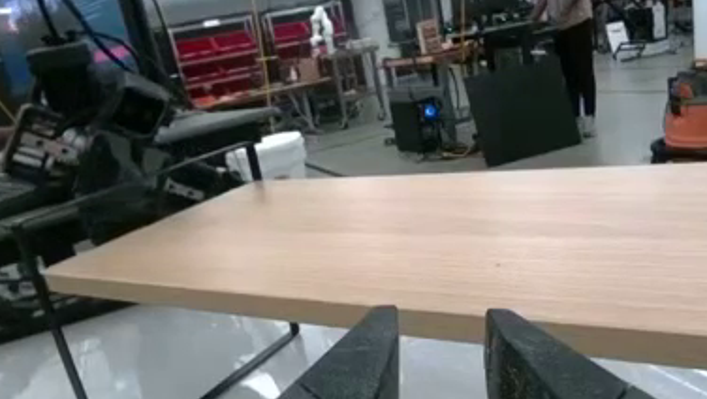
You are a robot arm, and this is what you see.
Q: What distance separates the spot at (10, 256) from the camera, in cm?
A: 91.7cm
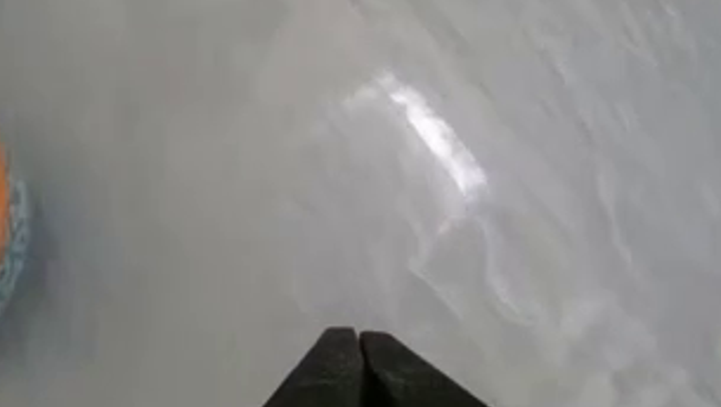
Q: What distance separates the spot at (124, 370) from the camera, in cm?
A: 28.5cm
